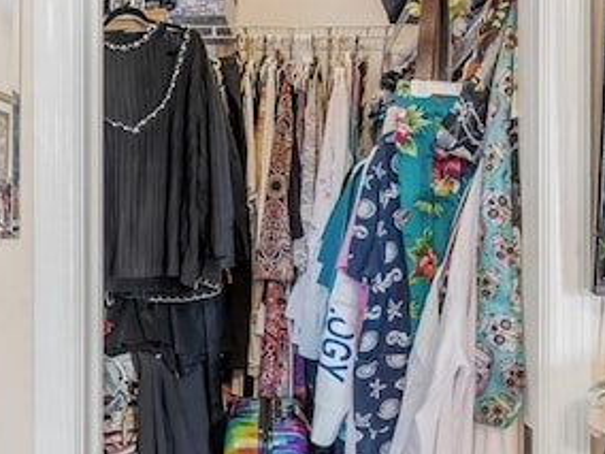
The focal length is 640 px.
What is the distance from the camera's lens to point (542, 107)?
995 mm

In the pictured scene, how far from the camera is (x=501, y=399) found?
1.05 metres

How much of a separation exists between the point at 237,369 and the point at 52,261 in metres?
1.17

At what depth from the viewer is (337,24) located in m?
2.71

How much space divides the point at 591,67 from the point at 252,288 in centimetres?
127

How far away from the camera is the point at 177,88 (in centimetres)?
157

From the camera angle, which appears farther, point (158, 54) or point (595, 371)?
point (158, 54)

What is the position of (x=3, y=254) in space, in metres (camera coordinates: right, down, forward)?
(-0.45, 0.04, 0.95)

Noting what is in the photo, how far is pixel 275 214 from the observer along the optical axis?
204 centimetres

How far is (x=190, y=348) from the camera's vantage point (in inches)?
67.6

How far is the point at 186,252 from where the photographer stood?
1.53 m

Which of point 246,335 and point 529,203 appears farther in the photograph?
point 246,335

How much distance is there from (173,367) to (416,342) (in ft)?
2.55

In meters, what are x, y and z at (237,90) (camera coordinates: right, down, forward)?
(-0.21, -0.44, 2.09)

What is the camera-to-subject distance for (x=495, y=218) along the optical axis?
1086 millimetres

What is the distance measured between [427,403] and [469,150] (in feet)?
1.58

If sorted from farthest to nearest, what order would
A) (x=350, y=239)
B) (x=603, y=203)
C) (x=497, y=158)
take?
(x=350, y=239)
(x=497, y=158)
(x=603, y=203)

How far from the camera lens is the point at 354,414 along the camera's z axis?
1.32 m

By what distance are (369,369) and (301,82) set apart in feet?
3.85

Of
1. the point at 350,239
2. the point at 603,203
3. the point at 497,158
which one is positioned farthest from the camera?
the point at 350,239

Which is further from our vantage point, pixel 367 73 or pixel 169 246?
pixel 367 73

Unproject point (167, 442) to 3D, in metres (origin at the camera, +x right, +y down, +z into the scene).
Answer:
(-0.38, 0.60, 1.74)

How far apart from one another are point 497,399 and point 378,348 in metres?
0.30
